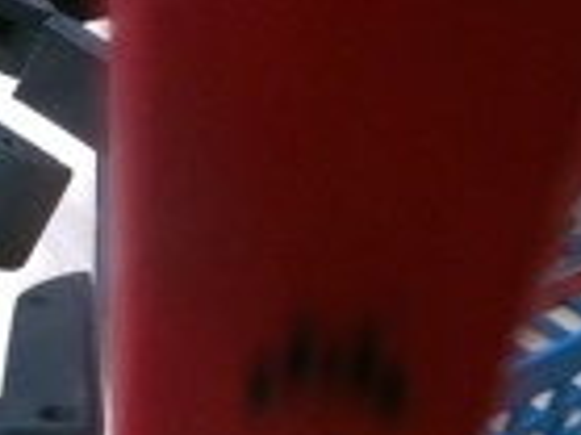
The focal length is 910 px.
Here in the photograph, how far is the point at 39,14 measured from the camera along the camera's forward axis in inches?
8.57

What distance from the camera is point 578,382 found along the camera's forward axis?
0.980 feet

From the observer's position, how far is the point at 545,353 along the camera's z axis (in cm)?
26.2

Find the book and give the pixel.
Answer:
(365, 215)

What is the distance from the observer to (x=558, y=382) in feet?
0.907

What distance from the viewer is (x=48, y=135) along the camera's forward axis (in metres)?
0.494
